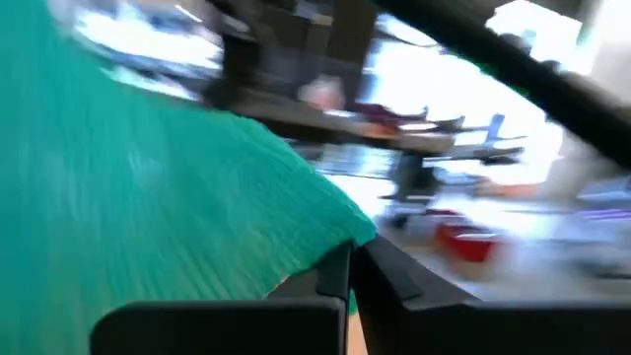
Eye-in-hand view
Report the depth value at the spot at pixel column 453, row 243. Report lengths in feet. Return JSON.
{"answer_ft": 9}
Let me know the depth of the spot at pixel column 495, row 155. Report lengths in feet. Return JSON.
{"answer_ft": 10}
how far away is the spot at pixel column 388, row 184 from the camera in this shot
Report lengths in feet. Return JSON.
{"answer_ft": 9}
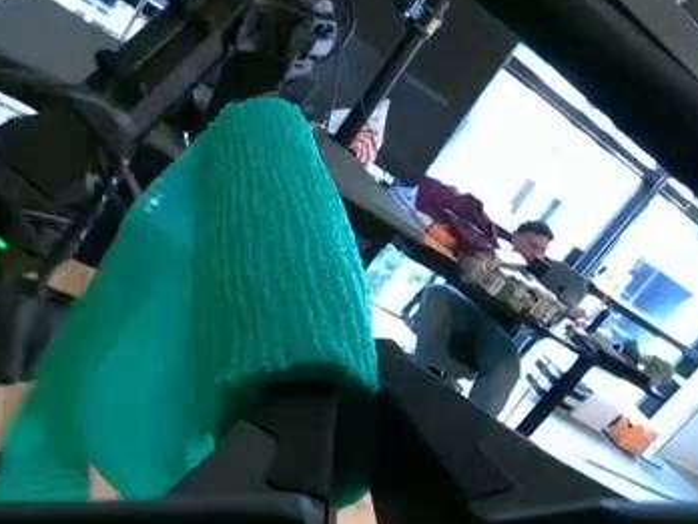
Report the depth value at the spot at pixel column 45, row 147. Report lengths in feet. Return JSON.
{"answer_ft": 1}
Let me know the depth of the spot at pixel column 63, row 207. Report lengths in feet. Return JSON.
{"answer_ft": 1}
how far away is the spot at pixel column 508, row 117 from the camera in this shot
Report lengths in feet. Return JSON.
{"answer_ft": 13}
